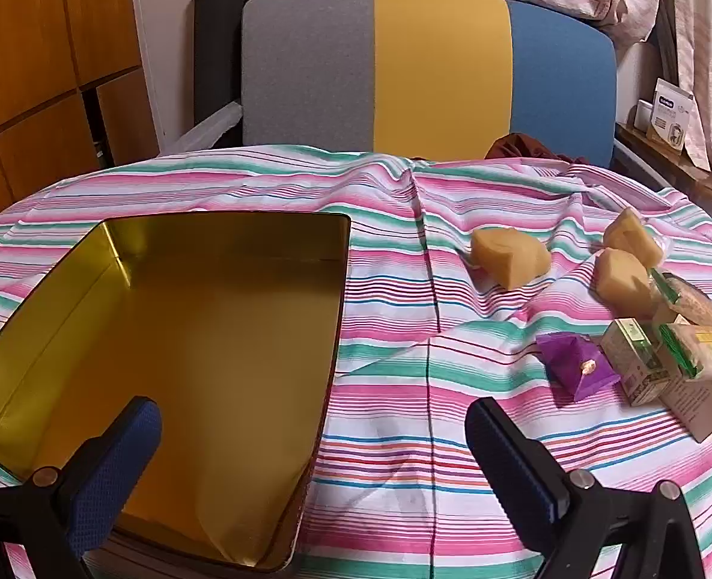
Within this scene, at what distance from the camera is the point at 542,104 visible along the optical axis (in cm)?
84.1

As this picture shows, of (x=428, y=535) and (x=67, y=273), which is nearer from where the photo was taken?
(x=428, y=535)

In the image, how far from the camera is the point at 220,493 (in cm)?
18.5

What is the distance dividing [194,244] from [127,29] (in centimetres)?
122.7

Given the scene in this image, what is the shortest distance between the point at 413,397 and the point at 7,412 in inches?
12.84

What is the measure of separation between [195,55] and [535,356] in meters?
1.236

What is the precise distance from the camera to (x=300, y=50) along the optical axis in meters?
0.844

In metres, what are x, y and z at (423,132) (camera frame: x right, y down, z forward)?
(0.190, -0.417, 0.916)

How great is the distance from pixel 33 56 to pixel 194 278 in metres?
0.928

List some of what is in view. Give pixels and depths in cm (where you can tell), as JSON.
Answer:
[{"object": "tin", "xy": [200, 326], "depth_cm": 28.5}, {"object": "purple wrapped sweet", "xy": [576, 364], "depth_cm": 22.5}, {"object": "chair", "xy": [440, 68], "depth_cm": 83.1}, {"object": "green-edged packet", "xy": [698, 343]}]

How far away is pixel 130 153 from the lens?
108.3 centimetres

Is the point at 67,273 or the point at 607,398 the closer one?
the point at 607,398

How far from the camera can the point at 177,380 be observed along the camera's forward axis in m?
0.244

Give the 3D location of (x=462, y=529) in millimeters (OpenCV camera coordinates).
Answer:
(63, 131, 167)

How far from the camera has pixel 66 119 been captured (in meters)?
0.735

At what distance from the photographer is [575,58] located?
2.524 feet

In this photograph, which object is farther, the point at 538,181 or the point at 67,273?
the point at 538,181

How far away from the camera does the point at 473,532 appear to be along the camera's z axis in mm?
166
